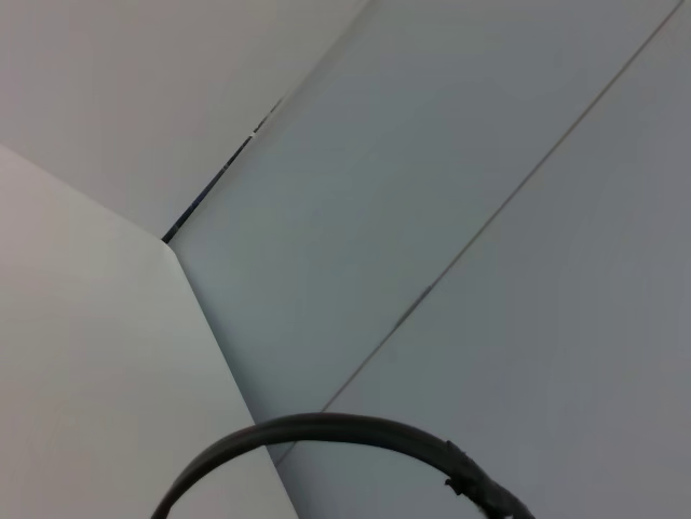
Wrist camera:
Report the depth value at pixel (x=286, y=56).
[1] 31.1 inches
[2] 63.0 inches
[1] 31.1 inches
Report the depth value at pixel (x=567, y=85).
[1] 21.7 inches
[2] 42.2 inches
[1] 21.7 inches
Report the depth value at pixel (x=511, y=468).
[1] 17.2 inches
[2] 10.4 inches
[1] 17.2 inches
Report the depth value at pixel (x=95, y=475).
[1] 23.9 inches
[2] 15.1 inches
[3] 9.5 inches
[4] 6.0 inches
[2] 15.1 inches
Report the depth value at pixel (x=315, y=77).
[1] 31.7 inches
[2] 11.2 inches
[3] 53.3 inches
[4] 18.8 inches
[1] 31.7 inches
